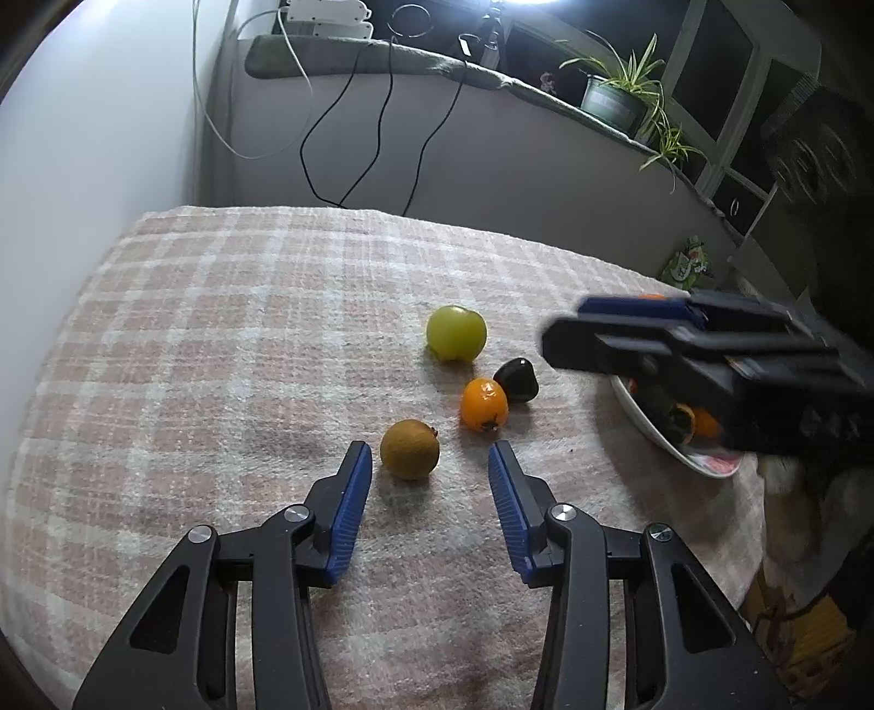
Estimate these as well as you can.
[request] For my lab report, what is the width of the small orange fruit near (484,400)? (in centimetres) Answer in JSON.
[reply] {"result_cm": 2.3}
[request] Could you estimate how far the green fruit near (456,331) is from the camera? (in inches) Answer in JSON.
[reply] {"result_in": 7.1}
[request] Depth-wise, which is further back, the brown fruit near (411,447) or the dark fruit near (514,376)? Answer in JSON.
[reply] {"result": "dark fruit"}
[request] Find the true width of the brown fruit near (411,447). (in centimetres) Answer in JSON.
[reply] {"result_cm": 2.4}
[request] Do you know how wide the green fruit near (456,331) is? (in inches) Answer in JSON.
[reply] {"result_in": 1.3}
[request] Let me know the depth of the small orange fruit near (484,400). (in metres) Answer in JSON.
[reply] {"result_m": 0.160}
